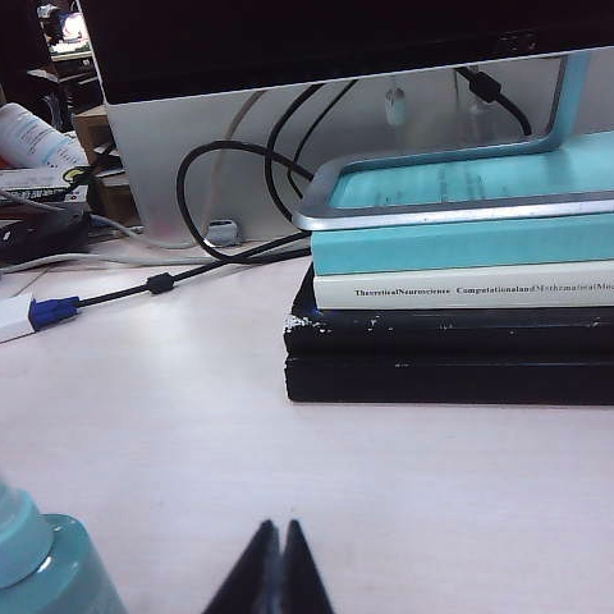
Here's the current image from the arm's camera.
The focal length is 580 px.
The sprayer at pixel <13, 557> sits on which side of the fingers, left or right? Aligning the TCP with the sprayer at pixel <13, 557> requires a shift to the left.
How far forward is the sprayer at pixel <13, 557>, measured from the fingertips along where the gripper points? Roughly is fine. Along the gripper's pointing direction, the sprayer at pixel <13, 557> lies ahead of the fingertips by 2 inches.
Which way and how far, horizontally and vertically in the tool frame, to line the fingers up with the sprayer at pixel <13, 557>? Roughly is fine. In the tool frame, pointing the fingers straight at the sprayer at pixel <13, 557> calls for a shift of 4 inches left and 3 inches down.
